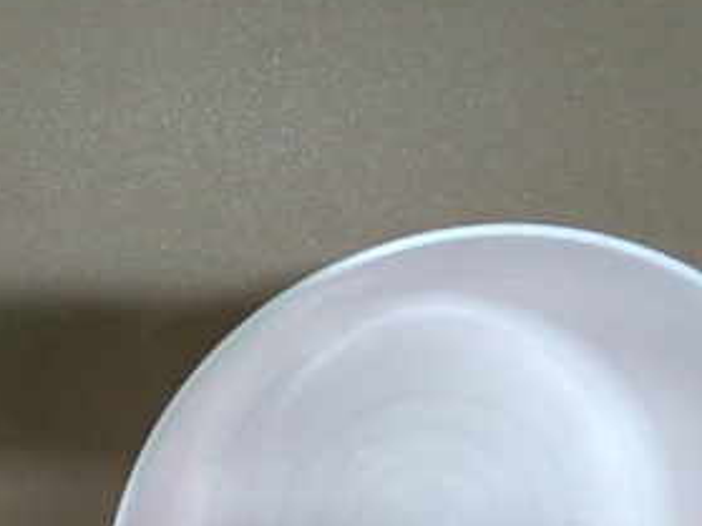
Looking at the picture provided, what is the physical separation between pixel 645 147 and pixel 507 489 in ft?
0.23

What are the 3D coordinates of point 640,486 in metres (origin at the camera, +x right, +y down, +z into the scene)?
(0.053, 0.042, 0.191)

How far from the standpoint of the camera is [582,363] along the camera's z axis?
0.619ft

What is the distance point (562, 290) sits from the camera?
6.75 inches

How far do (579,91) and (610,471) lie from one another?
0.237ft

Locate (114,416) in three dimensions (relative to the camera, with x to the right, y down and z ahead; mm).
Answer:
(-45, 29, 182)

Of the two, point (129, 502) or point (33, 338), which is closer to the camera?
point (129, 502)

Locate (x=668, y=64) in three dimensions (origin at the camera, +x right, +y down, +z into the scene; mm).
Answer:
(58, -37, 197)

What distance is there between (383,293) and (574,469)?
0.171 feet

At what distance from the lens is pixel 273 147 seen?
184 mm

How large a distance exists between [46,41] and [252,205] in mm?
49

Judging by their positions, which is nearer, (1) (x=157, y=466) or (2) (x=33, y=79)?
(1) (x=157, y=466)

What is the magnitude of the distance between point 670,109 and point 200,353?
100mm

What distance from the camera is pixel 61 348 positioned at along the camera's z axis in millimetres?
179

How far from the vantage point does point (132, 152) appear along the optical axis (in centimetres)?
18.0

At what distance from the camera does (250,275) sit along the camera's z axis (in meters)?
0.18

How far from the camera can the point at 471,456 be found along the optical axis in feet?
0.63

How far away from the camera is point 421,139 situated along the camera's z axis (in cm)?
19.0

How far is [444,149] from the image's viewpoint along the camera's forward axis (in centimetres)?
19.0

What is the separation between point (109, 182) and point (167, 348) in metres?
0.03

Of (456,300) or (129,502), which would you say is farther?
(456,300)
